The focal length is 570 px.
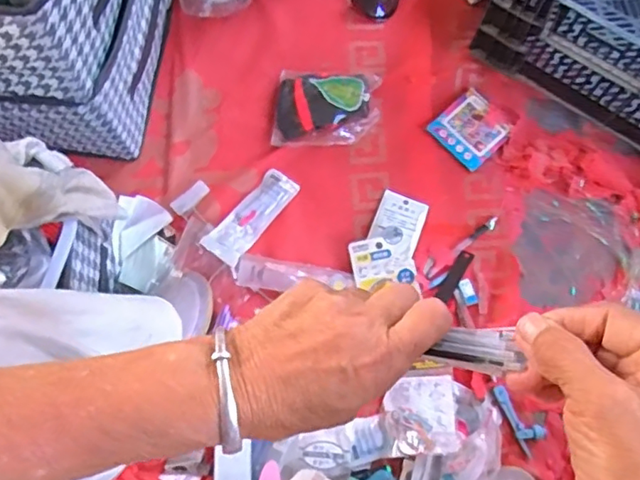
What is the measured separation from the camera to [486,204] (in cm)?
79.0

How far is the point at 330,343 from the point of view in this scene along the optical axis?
268mm

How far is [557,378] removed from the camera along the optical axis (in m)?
0.238

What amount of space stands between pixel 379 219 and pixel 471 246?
0.430 feet

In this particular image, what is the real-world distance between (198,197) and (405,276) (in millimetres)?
300

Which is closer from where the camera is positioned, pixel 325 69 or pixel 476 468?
pixel 476 468

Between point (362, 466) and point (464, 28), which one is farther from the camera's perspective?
point (464, 28)

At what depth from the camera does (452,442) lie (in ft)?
2.131

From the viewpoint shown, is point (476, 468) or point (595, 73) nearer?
point (476, 468)

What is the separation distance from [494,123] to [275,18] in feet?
1.216

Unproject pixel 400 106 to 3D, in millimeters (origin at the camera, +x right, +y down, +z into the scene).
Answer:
(116, -193, 823)

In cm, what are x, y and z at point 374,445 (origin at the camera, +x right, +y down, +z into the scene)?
(6.7, 25.5, 70.3)

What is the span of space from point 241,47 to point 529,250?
51.8 centimetres

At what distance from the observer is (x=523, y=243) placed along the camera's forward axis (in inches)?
31.26

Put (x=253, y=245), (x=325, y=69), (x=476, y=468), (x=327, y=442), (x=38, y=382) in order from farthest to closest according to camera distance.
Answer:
(x=325, y=69) > (x=253, y=245) > (x=327, y=442) > (x=476, y=468) > (x=38, y=382)

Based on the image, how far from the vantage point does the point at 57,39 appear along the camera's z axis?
52.7 centimetres

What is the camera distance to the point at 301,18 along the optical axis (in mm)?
879

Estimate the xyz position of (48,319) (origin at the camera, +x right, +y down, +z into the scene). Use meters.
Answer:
(-0.218, 0.064, 0.456)

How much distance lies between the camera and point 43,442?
244mm

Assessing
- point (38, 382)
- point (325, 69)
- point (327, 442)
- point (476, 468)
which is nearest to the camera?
point (38, 382)

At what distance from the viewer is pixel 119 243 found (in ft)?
2.379

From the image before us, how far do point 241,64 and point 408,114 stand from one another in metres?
0.261

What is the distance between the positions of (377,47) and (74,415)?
0.745m
